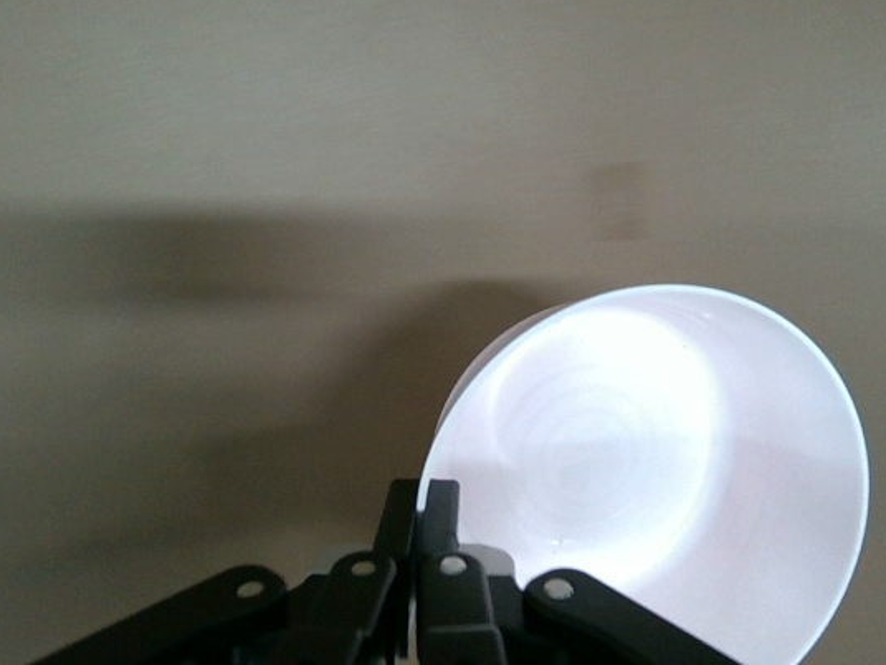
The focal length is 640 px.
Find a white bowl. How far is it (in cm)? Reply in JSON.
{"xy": [658, 440], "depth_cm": 20.0}
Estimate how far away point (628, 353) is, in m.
0.196
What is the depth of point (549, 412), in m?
0.197
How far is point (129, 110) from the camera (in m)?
0.182
